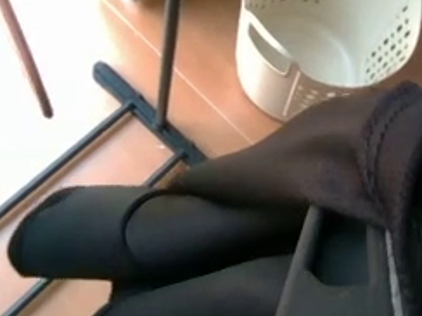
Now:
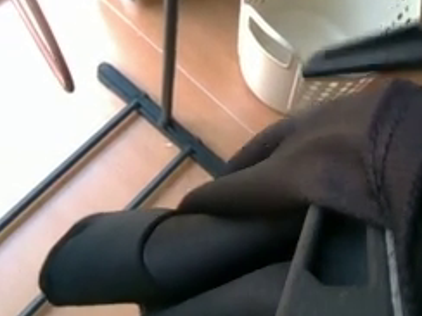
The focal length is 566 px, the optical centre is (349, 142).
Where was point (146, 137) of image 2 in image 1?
[139, 139]
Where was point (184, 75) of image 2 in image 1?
[181, 78]
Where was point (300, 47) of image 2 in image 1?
[298, 55]
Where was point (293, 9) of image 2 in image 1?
[292, 16]
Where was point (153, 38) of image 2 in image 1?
[151, 40]
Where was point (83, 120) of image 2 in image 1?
[76, 119]
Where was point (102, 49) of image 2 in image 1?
[100, 48]
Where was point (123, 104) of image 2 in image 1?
[118, 105]
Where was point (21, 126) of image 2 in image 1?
[8, 124]
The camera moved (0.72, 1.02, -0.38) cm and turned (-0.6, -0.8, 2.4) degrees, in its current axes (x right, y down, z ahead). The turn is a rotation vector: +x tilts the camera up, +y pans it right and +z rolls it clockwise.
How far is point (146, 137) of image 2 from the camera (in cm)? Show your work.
Match in image 1: (139, 139)
Lens distortion: small
With the camera's turn undone = (139, 139) rotated by (0.6, 0.8, -2.4) degrees = (148, 142)
Shift in y = 142 - 137 = 5 px, too small to triangulate
Estimated depth ~ 131.7 cm
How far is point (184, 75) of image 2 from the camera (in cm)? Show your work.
Match in image 1: (181, 78)
Lens distortion: small
With the camera's turn undone = (181, 78) rotated by (0.6, 0.8, -2.4) degrees = (187, 79)
Shift in y = 79 - 75 = 4 px, too small to triangulate
Estimated depth ~ 139.5 cm
